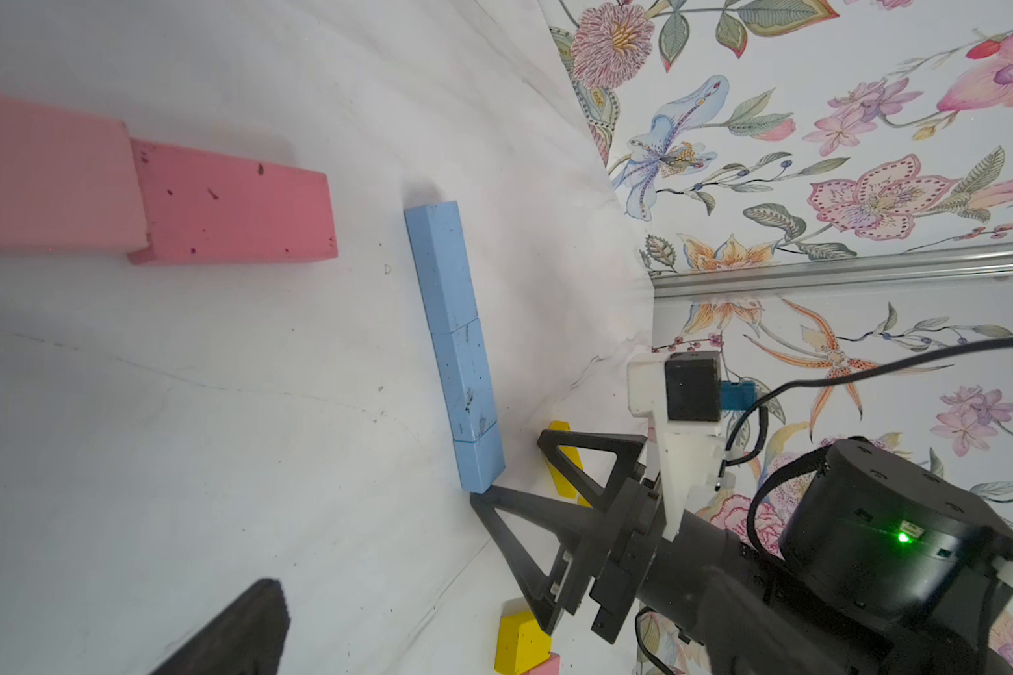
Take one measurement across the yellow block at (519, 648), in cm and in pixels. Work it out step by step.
True size ≈ 4.0 cm
Edge pixels: (502, 618), (531, 668)
Size in the image = sqrt((531 - 502)^2 + (668 - 618)^2) = 58 px
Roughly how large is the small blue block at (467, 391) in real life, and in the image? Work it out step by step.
True size ≈ 5.8 cm
Edge pixels: (456, 330), (477, 439)
Size in the image = sqrt((477 - 456)^2 + (439 - 330)^2) = 111 px
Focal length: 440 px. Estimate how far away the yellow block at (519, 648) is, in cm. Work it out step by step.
Distance = focal length * true size / size in the image = 440 * 4.0 / 58 = 30.3 cm
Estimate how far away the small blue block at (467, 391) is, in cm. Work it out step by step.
Distance = focal length * true size / size in the image = 440 * 5.8 / 111 = 23.0 cm
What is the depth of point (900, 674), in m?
0.18
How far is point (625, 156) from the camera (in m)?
0.59
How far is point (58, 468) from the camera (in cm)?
10.8
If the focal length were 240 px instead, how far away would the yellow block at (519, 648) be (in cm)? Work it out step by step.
Distance = focal length * true size / size in the image = 240 * 4.0 / 58 = 16.6 cm
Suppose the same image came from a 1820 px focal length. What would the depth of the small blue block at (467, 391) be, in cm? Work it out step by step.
Distance = focal length * true size / size in the image = 1820 * 5.8 / 111 = 95.1 cm
